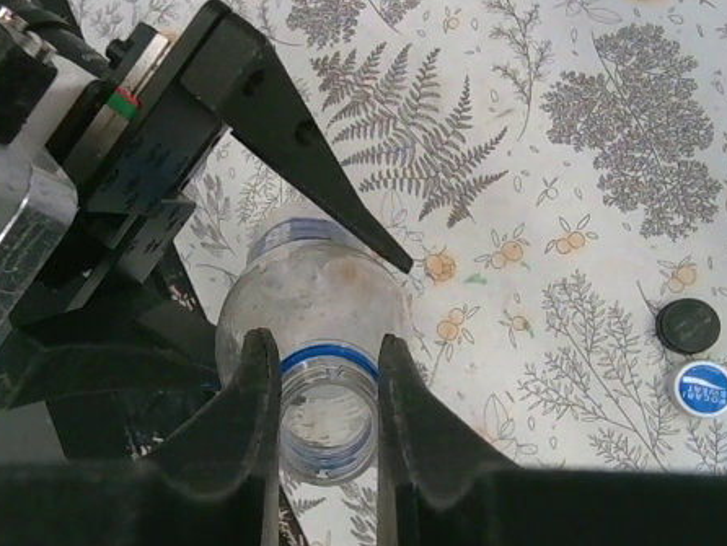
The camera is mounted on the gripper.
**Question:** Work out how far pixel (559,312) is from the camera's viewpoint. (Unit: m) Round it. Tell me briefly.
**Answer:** Pixel (559,312) is at a depth of 0.37 metres.

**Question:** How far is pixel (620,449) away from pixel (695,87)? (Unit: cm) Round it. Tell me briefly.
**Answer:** A string stretched from pixel (620,449) to pixel (695,87) would measure 21 centimetres.

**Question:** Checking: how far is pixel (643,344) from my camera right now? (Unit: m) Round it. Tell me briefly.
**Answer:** The z-distance from the camera to pixel (643,344) is 0.36 metres.

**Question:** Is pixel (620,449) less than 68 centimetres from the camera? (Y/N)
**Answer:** Y

